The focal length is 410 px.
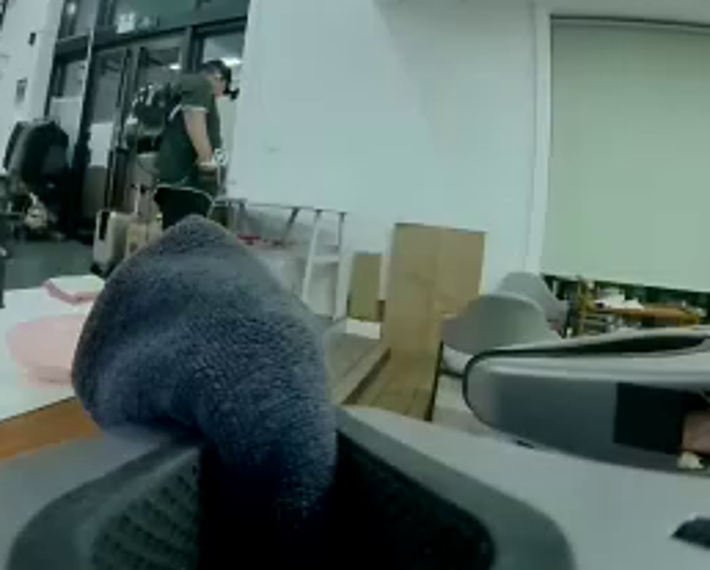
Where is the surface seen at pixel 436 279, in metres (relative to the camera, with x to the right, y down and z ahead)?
(0.578, -0.033, 3.024)

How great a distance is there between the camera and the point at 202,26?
3.62m

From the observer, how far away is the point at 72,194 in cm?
428.7

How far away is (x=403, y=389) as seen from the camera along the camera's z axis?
2.52 meters

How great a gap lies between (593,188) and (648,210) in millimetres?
448

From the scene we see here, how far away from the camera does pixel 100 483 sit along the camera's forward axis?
0.07 meters

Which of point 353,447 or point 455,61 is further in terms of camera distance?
point 455,61

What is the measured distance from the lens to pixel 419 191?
306.0 cm

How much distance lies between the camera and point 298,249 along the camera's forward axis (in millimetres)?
2871

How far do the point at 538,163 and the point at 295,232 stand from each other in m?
1.80

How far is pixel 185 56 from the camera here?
370.4 cm

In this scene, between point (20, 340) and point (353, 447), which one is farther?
point (20, 340)

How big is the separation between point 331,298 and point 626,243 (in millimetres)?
2198

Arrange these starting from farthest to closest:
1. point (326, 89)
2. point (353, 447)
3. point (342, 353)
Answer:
1. point (326, 89)
2. point (342, 353)
3. point (353, 447)

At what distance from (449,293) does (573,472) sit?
300.3 centimetres

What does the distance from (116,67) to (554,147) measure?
4.74 metres

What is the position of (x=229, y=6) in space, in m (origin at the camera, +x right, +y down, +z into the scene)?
(-1.192, -2.788, 3.469)

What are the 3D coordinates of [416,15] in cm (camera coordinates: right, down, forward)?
(55.4, -206.1, 285.2)

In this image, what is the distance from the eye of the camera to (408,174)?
306.1 cm

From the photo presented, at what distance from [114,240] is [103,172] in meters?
1.89

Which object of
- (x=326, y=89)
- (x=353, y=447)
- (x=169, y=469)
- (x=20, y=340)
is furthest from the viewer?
(x=326, y=89)

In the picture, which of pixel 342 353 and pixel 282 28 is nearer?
pixel 342 353

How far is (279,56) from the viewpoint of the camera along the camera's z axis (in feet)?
10.31
